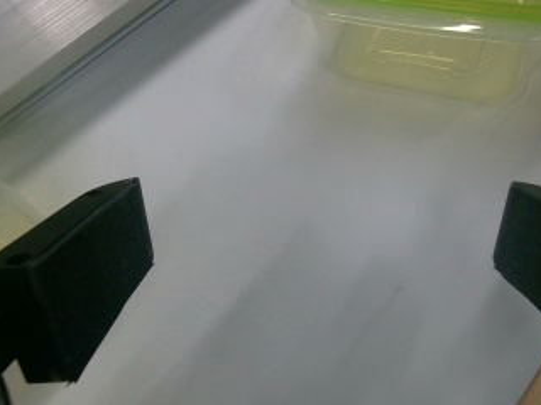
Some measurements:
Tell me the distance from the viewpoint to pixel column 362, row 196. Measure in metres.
0.141 metres or so.

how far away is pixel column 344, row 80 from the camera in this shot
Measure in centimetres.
Looks like 17.1 centimetres.

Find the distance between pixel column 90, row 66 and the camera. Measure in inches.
Somewhere near 8.4 inches.

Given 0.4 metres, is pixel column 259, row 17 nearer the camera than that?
yep

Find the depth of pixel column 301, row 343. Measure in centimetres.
I'd estimate 12.1 centimetres.

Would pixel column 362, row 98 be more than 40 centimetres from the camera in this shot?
nope

